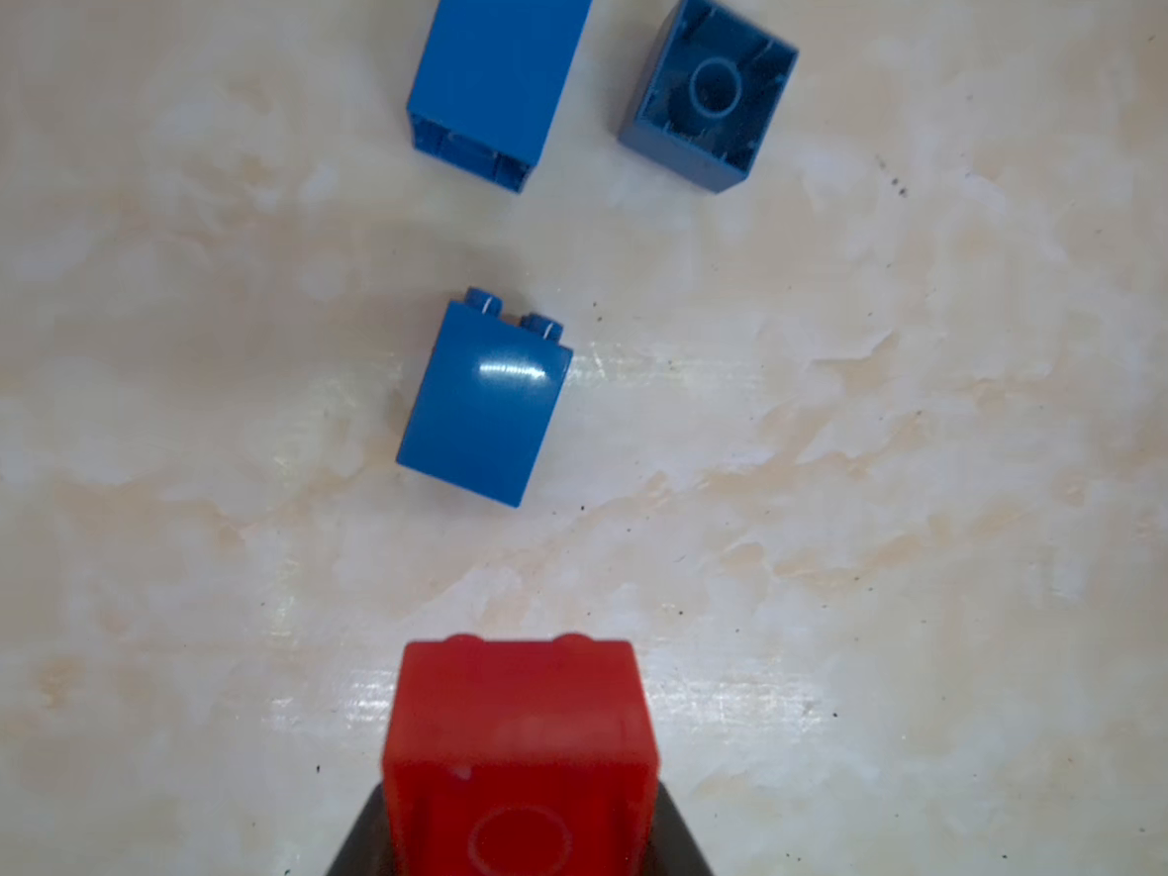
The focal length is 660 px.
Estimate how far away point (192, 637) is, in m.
0.18
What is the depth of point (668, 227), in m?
0.18
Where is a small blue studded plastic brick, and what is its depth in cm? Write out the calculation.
Position in the image: (500, 366)
Opposite edges: (456, 484), (512, 324)
Apparent size = √((512 - 456)² + (484 - 324)²) = 170 px
Physical size ≈ 3.7 cm
Distance = focal length × physical size / apparent size = 660 × 3.7 / 170 = 14.4 cm
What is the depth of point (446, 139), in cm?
16.7
